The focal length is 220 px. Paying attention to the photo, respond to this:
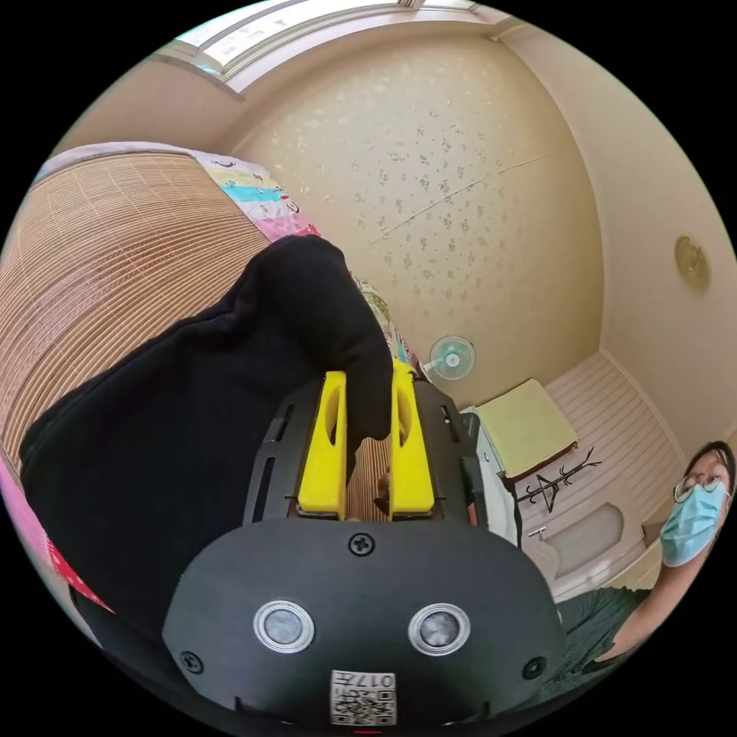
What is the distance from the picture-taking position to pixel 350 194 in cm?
113.1

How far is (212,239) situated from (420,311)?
154.5 cm

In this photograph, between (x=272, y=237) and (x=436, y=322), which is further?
(x=436, y=322)

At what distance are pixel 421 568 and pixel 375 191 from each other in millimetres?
1668

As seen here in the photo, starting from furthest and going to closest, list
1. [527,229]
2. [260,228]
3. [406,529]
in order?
[527,229] > [260,228] > [406,529]

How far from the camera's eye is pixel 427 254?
1.416 m

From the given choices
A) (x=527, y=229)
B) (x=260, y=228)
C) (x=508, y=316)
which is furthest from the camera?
(x=508, y=316)

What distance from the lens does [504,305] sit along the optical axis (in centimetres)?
166.8

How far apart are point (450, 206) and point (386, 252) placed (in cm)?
58.3

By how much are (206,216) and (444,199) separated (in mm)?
1464

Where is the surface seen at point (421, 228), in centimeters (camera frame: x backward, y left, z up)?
(-129.6, -34.7, 103.6)

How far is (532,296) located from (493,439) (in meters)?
1.528

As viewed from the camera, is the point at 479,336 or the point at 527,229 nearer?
the point at 527,229

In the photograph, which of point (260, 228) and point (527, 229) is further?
point (527, 229)

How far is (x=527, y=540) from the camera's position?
1.504 m

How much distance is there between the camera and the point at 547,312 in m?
1.689

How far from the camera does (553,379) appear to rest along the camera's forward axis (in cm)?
228.1

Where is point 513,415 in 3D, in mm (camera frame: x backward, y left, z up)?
(-2154, -1635, -455)

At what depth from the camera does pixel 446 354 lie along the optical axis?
5.420ft

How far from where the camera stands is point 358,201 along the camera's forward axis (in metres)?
1.166

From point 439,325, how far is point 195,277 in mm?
1754

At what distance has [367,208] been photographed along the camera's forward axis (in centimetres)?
120.0

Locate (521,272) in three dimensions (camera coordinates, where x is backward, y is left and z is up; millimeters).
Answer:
(-1467, -1283, 888)
